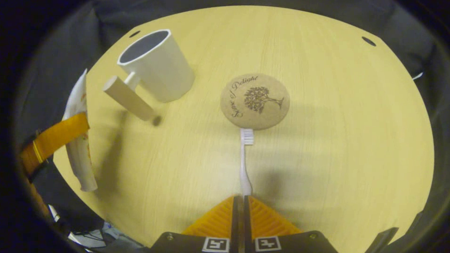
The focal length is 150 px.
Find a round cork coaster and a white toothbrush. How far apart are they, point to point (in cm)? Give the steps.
Round cork coaster: at (254, 98), depth ≈ 16.8 cm
White toothbrush: at (246, 132), depth ≈ 15.4 cm
Difference in the image plane ≈ 4.6 cm
Depth difference = 16.8 - 15.4 = 1.4 cm
Straight-line distance = sqrt(difference in the image plane^2 + depth difference^2) = sqrt(4.6^2 + 1.4^2) = 4.8 cm
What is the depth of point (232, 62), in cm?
19.3
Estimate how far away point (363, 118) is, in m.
0.16
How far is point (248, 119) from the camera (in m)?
0.16
